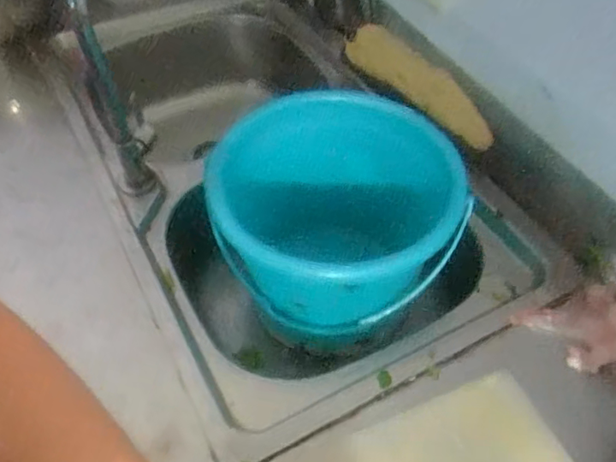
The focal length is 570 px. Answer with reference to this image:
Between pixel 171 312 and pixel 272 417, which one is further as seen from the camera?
pixel 171 312

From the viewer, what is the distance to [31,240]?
25.31 inches

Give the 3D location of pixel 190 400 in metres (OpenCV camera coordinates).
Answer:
(-0.111, 0.160, 0.536)

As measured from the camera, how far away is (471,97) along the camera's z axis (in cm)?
72.5

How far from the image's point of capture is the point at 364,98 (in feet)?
2.33

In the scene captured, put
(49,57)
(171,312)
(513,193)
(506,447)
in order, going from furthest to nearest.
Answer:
1. (49,57)
2. (513,193)
3. (171,312)
4. (506,447)

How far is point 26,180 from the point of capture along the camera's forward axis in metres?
0.71

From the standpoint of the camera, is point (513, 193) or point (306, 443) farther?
point (513, 193)

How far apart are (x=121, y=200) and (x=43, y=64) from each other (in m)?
0.37

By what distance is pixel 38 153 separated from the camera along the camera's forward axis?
773 mm

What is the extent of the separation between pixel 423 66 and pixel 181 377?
502 millimetres

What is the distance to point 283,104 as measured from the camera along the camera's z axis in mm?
730

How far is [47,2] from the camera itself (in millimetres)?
928

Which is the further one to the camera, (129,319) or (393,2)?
(393,2)

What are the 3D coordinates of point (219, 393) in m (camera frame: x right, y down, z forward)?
(-0.087, 0.160, 0.556)

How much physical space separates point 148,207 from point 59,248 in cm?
11.5

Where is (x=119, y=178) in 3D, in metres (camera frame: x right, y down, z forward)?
(-0.244, -0.068, 0.733)

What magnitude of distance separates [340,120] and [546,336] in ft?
1.18

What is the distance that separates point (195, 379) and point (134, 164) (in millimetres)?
312

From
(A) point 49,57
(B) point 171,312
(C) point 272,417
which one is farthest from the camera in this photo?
(A) point 49,57

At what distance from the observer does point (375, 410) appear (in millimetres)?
531

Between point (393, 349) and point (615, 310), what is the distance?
0.23 metres

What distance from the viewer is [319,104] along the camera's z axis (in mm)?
720
